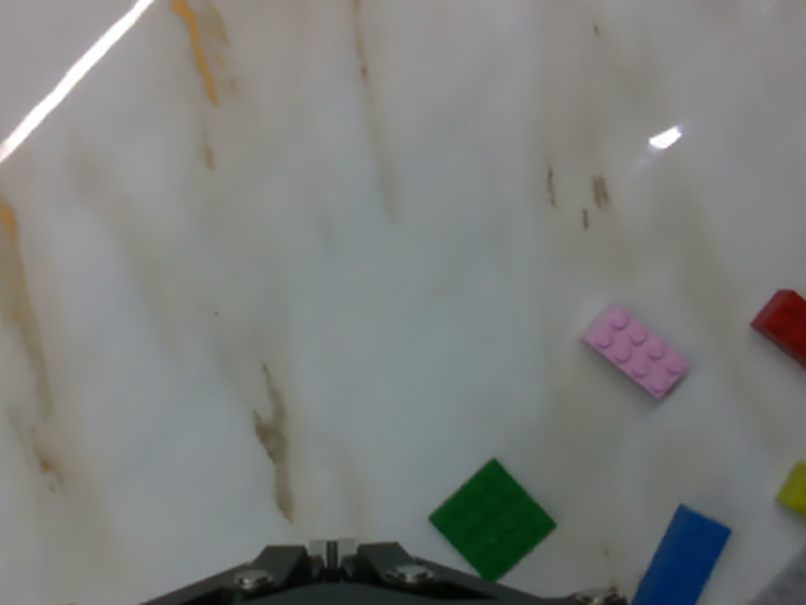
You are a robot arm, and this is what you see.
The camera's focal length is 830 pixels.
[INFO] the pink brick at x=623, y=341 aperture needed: 0.6 inches.
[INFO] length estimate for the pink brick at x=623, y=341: 1.4 inches.
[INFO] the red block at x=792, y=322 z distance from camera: 11.2 inches.
